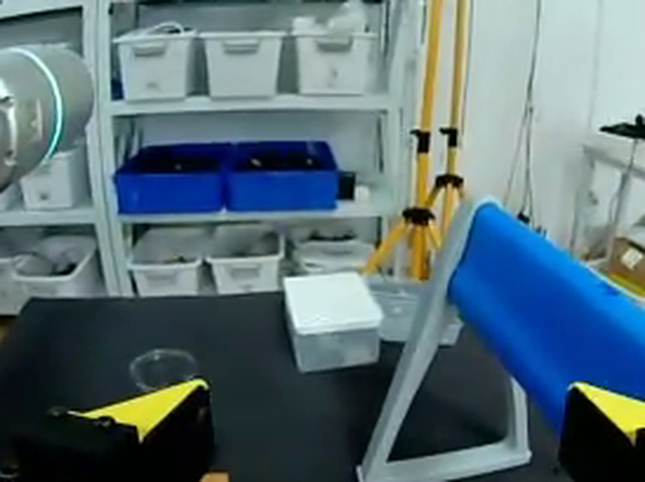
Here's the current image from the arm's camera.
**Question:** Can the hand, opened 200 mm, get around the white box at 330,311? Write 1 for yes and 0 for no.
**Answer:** 1

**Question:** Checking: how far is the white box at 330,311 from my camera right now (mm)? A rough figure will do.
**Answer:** It's 579 mm away.

